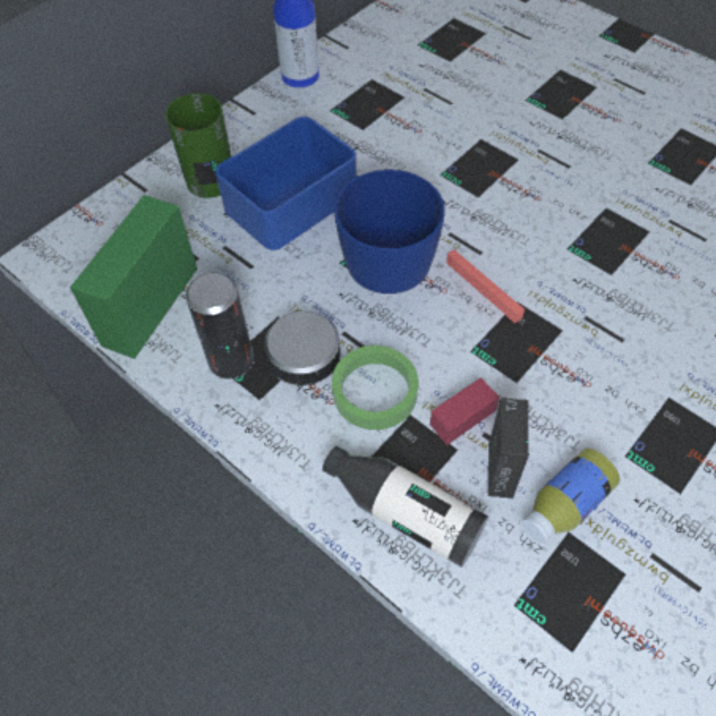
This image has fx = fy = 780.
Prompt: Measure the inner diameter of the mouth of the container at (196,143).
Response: 6.7 cm

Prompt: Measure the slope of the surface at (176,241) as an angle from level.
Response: 90°

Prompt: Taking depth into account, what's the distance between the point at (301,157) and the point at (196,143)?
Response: 16.9 cm

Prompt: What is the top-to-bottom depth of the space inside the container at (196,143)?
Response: 11.4 cm

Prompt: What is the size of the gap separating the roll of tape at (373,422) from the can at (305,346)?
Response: 0.6 cm

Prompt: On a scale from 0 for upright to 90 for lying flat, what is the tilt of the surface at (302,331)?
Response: 90°

